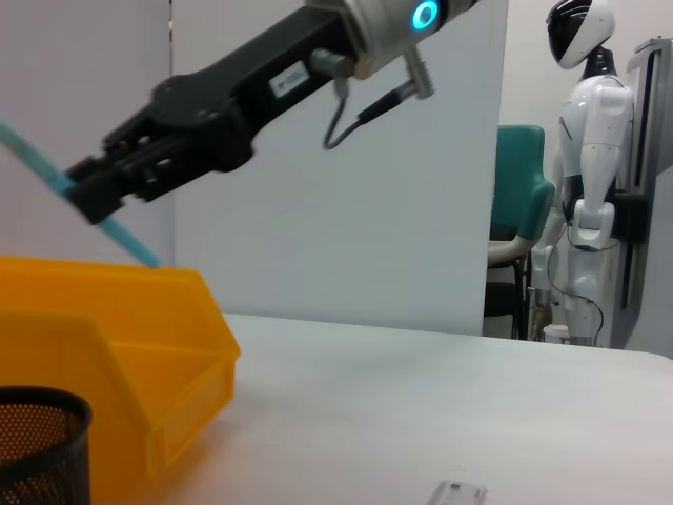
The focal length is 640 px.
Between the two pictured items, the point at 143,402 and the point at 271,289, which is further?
the point at 271,289

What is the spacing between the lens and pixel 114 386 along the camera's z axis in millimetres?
354

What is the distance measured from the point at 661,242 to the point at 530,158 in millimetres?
553

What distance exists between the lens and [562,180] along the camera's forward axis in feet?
6.70

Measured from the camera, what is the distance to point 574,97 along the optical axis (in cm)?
192.8

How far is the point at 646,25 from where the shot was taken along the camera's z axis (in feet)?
7.63

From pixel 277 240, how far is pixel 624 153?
60.92 inches

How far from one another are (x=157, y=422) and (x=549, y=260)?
75.87 inches

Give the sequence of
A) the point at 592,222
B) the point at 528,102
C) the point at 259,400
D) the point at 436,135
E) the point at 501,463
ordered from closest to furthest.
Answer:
the point at 501,463, the point at 259,400, the point at 436,135, the point at 592,222, the point at 528,102

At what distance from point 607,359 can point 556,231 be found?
148.2 centimetres

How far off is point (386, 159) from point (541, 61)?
187.5cm

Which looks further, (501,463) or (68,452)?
(501,463)

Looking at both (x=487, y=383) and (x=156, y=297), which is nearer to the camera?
(x=156, y=297)

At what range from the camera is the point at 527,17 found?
237.2 centimetres

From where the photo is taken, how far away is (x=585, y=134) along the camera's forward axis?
6.092 ft

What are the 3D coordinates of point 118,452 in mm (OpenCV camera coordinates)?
(-118, 111, 361)

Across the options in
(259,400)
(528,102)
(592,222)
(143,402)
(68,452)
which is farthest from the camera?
(528,102)

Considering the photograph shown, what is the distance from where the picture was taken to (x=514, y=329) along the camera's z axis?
2.28m

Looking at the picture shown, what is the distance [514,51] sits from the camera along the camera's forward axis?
240.3 centimetres

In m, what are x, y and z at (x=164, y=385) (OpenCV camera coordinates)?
(-0.120, 0.095, 0.470)

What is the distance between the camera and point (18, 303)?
0.50 meters

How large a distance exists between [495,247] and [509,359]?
40.73 inches

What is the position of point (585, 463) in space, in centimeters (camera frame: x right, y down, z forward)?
(17.9, 14.6, 45.2)
